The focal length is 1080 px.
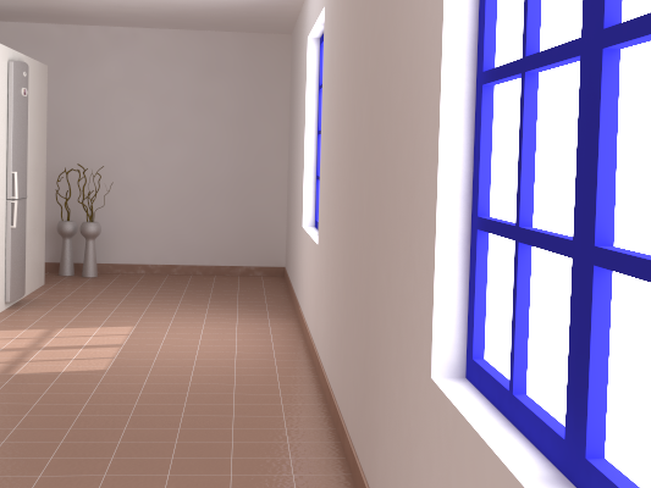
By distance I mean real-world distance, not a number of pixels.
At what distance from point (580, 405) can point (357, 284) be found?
8.48ft

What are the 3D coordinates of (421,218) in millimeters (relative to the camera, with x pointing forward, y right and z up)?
(2779, 249, 65)

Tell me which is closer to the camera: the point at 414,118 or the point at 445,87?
the point at 445,87

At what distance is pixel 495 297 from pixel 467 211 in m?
0.22

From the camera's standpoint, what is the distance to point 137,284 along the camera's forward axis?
10235 millimetres

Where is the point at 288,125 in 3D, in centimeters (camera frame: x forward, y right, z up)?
(1118, -38, 123)

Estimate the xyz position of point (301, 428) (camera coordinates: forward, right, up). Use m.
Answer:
(4.95, -0.11, -0.84)

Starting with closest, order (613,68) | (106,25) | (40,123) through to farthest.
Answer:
1. (613,68)
2. (40,123)
3. (106,25)

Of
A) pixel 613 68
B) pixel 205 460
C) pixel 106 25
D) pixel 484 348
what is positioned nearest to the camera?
pixel 613 68

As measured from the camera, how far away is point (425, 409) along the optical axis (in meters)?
2.66

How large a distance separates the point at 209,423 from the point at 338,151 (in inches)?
56.1

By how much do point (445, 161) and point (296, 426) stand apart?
8.77 ft

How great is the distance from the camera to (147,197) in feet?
36.5

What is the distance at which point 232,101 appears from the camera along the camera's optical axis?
438 inches

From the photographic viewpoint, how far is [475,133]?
2550 mm

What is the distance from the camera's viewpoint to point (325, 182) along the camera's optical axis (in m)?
6.06

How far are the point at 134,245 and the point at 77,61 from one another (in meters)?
1.94

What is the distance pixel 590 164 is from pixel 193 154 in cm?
962

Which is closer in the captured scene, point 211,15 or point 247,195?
point 211,15

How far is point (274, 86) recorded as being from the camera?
1114 cm

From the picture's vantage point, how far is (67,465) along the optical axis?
169 inches

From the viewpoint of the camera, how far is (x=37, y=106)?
9.50 metres

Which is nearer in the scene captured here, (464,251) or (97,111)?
(464,251)
